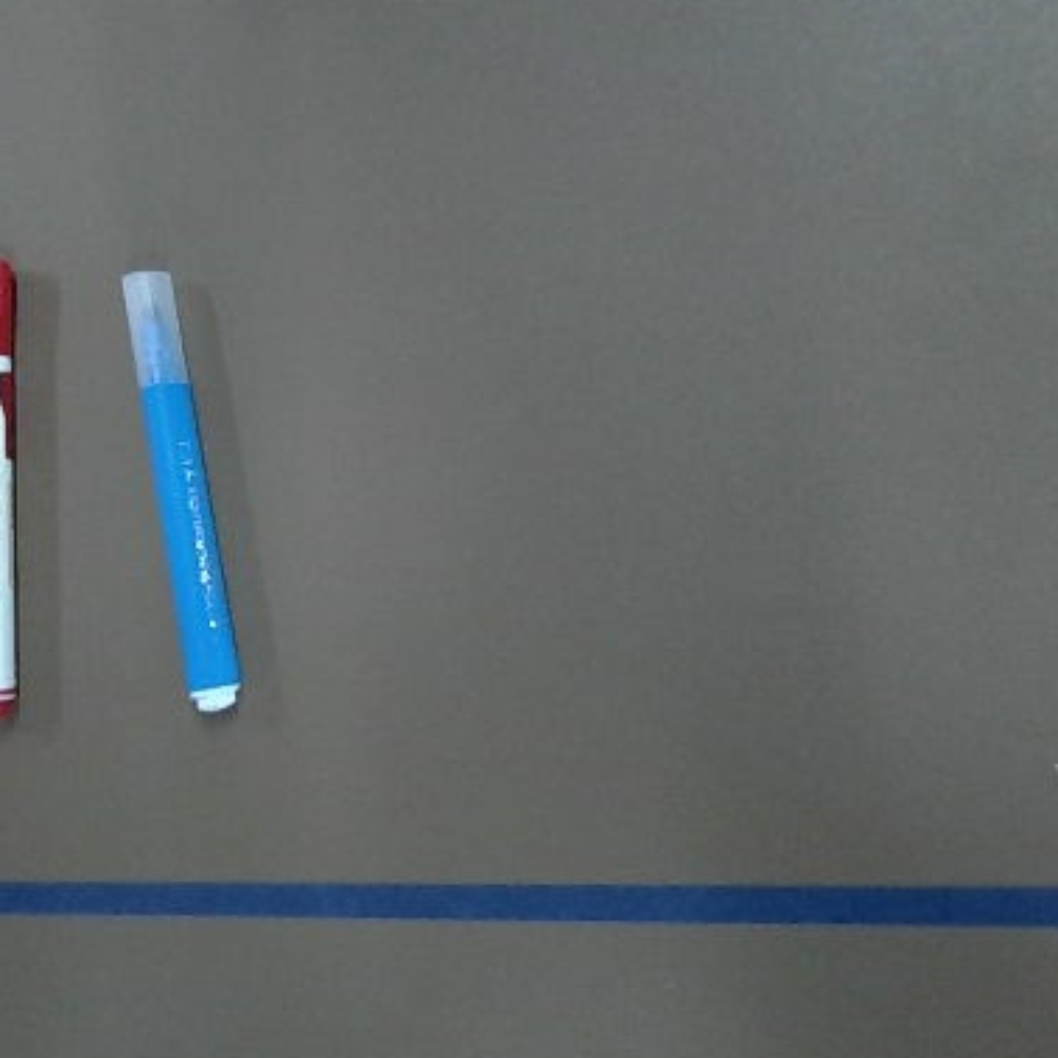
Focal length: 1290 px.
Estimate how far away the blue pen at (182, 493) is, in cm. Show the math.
Actual size ≈ 13.2 cm
Endpoints: (147, 272), (218, 709)
Size in pixels = √((218 - 147)² + (709 - 272)²) = 443 px
Distance = focal length × actual size / size in pixels = 1290 × 13.2 / 443 = 38.4 cm
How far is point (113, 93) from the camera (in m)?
0.41
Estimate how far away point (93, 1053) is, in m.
0.39
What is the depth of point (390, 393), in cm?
37.5
